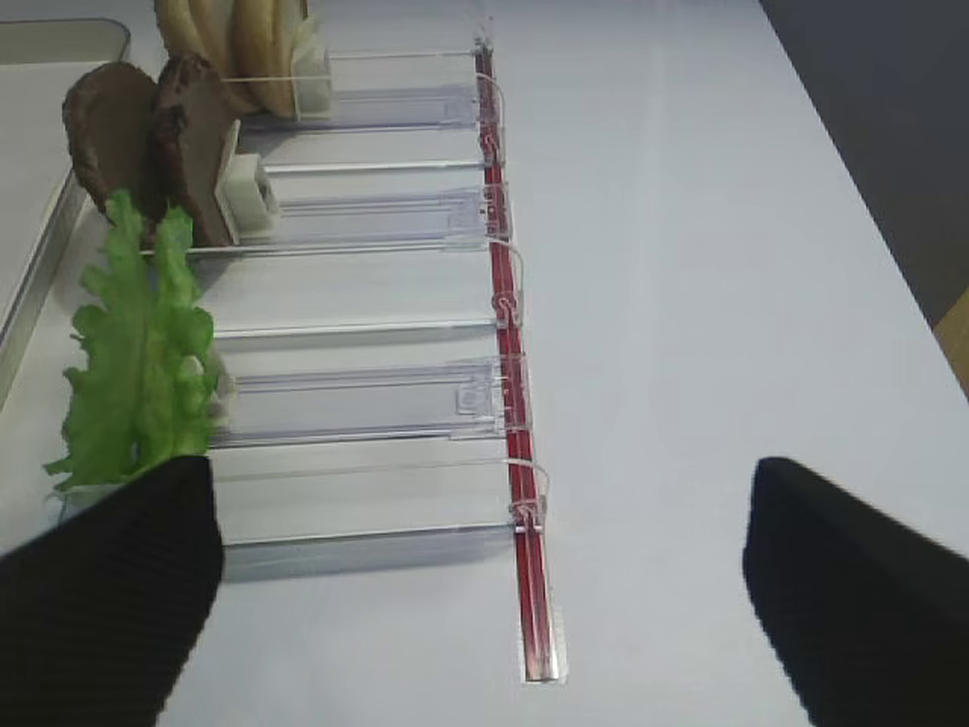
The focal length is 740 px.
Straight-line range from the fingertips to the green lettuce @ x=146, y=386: 18.2 cm.
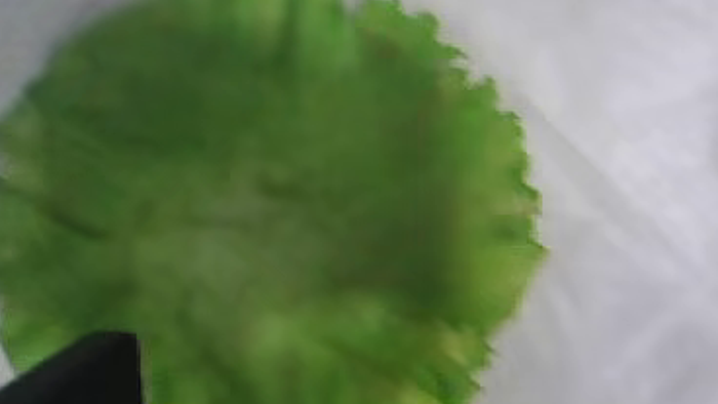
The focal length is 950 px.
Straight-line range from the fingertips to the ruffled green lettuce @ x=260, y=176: 9.4 cm.
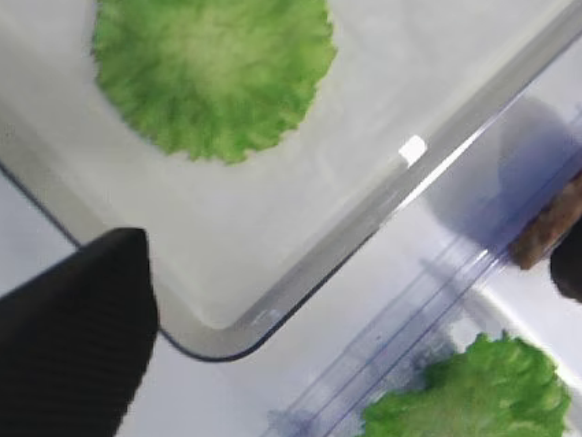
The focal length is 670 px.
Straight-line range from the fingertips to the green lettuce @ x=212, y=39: 23.8 cm.
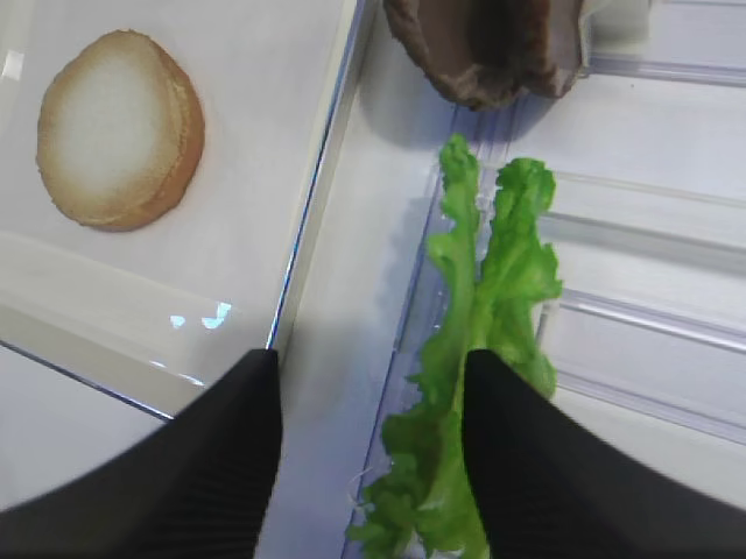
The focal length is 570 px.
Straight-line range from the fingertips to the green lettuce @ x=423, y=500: 4.0 cm.
